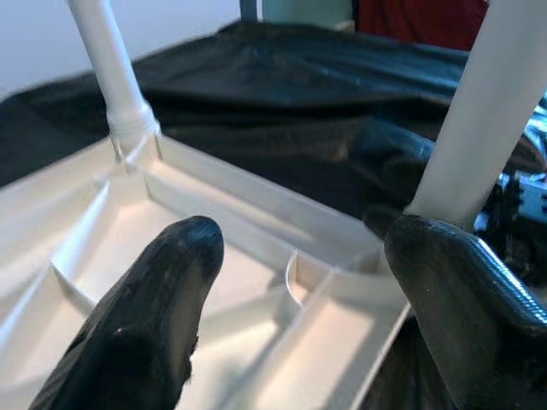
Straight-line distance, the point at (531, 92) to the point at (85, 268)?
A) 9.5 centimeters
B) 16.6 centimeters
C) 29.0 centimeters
C
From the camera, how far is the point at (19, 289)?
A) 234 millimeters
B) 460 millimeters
A
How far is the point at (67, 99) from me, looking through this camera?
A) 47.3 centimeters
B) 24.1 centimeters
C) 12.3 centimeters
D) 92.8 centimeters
A
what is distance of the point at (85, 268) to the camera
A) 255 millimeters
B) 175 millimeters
A
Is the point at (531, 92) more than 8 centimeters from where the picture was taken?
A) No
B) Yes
B
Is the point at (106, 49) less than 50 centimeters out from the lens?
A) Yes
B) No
A
